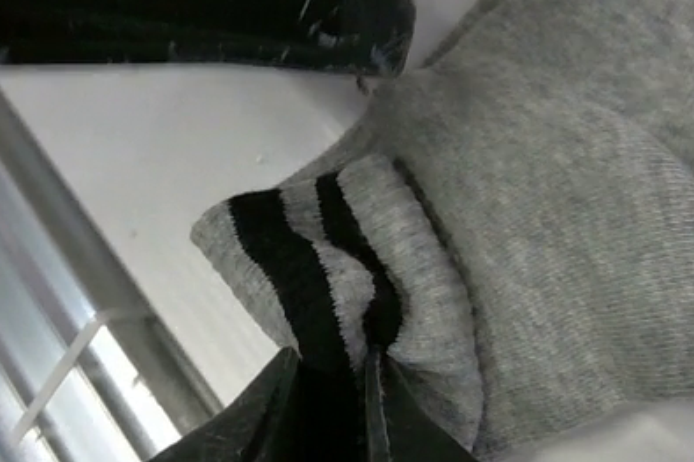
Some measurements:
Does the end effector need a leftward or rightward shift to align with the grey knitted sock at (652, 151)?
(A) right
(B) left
A

